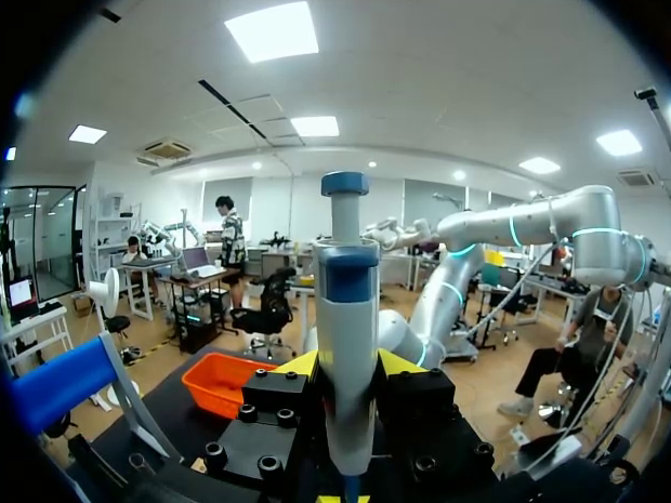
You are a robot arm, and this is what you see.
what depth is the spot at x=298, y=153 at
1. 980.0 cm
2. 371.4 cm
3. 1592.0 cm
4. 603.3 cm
2
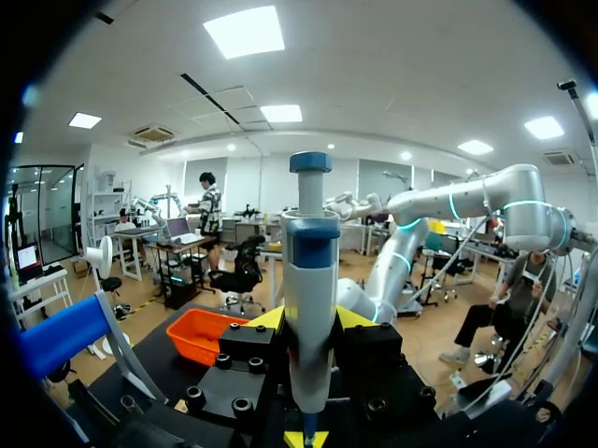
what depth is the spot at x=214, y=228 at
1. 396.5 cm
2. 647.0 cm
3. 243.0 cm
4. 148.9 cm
3
